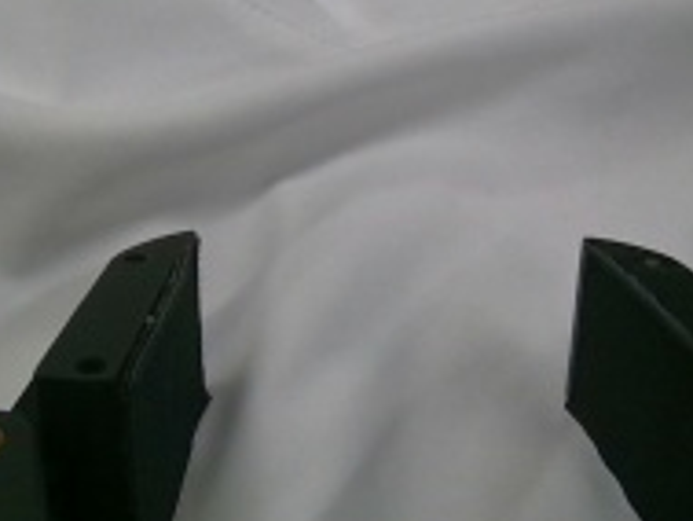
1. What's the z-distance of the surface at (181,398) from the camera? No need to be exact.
It's 8 cm away.
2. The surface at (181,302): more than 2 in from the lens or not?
yes
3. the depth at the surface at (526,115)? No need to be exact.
Close to 13 cm.
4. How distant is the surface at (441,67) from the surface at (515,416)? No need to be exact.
Around 6 cm.
